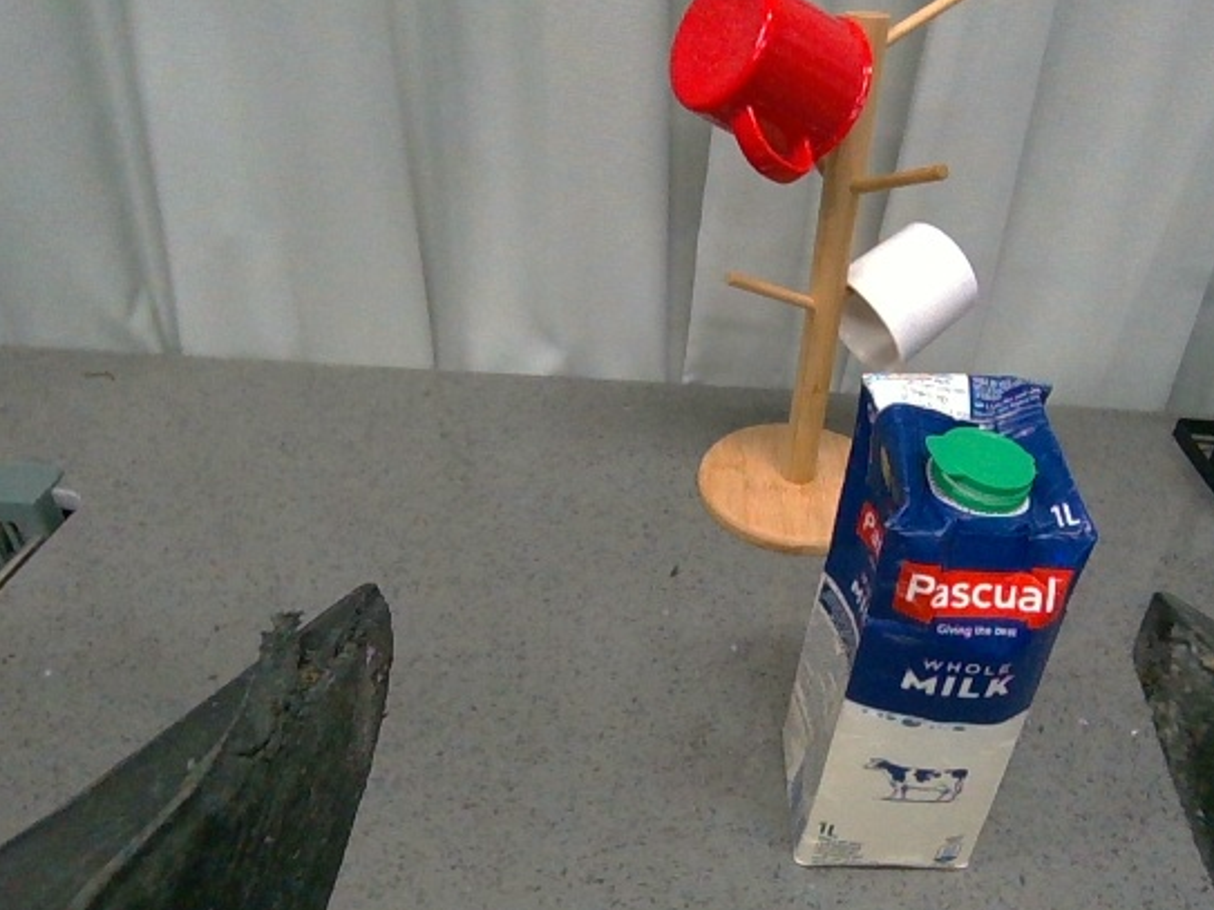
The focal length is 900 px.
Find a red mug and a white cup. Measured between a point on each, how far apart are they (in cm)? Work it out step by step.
Red mug: at (767, 63), depth ~ 38.6 cm
White cup: at (911, 285), depth ~ 50.9 cm
Offset in the image plane ~ 11.9 cm
Depth offset = 50.9 - 38.6 = 12.3 cm
Straight-line distance = sqrt(offset in the image plane**2 + depth offset**2) = sqrt(11.9**2 + 12.3**2) = 17.1 cm
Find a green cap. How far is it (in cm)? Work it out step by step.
Position in the image: (984, 475)
Opposite edges: (931, 470), (1034, 470)
Size in pixels = 1034 - 931 = 103 px
Real size ~ 3.2 cm
Depth = focal length * real size / size in pixels = 900 * 3.2 / 103 = 28.0 cm
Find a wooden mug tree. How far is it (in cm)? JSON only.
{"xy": [772, 477], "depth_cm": 58.7}
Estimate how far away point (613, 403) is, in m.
0.68
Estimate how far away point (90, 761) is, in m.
0.40
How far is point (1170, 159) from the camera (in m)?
0.61
